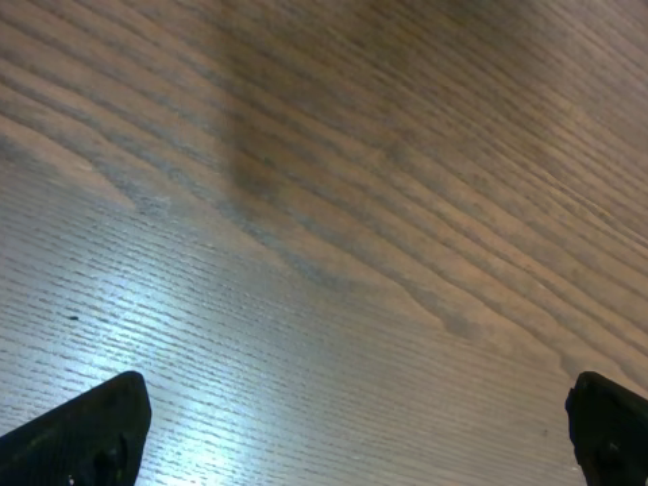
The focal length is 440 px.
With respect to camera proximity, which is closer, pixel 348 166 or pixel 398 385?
pixel 348 166

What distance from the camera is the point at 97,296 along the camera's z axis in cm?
19.9

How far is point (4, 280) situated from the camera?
0.19m

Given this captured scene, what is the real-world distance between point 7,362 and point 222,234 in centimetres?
10.7

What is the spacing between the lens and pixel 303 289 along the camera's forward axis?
0.700ft

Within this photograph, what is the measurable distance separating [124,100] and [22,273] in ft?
0.28

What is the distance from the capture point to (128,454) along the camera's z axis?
92 mm

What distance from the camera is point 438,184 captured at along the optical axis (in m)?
0.21

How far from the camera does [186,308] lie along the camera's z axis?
20.6 cm

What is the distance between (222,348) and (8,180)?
11.3 cm

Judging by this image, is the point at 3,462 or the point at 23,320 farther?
the point at 23,320

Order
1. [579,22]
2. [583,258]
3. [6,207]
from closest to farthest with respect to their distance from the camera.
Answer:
[6,207], [579,22], [583,258]

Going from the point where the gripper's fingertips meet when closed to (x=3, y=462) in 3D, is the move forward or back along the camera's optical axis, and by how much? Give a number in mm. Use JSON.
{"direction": "back", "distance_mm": 32}

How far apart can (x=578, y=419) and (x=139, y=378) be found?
93 millimetres

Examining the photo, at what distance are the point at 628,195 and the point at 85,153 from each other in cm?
27.3

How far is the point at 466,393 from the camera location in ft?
0.79

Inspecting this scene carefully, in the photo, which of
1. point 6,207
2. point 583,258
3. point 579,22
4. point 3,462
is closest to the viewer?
point 3,462

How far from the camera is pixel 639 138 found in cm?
22.8

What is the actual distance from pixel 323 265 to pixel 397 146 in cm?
6.7

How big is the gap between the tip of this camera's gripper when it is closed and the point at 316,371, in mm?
132

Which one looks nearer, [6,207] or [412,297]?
[6,207]

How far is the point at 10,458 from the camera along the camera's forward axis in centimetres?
6.4

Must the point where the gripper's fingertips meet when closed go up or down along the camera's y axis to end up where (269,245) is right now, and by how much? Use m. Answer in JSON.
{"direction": "up", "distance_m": 0.033}

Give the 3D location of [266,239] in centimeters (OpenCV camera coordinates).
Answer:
(-2.6, -0.2, 20.6)

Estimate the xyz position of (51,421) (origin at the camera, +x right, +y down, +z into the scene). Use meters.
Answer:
(-0.044, 0.029, 0.073)

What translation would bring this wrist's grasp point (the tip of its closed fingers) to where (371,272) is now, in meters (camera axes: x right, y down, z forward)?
(0.018, -0.020, 0.122)

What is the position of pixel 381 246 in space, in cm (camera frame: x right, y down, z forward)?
(2.9, 0.2, 21.5)
